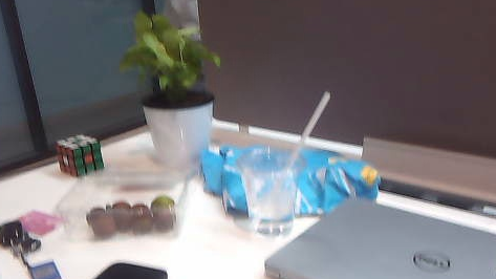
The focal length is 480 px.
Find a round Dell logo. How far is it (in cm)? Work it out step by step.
Position in the image: (432, 262)
Opposite edges: (413, 262), (449, 262)
Apparent span = 449 - 413 = 36 px
Real span ≈ 4.0 cm
Depth = focal length · real span / apparent span = 480 · 4.0 / 36 = 53.3 cm
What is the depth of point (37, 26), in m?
2.749
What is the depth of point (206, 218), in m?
0.717
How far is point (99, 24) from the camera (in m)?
3.078
